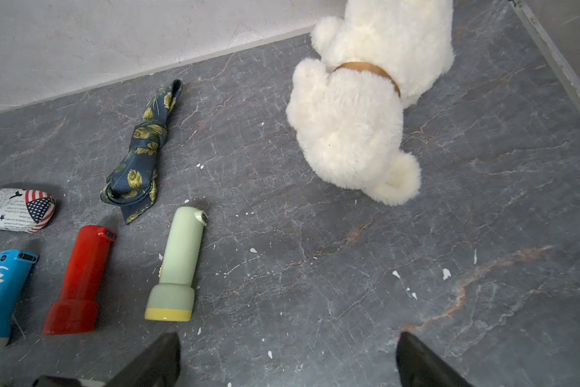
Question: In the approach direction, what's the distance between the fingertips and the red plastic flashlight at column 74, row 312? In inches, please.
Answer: approximately 4.8 in

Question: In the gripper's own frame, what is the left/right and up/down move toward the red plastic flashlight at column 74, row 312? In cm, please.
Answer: left 24.5 cm, then down 12.5 cm

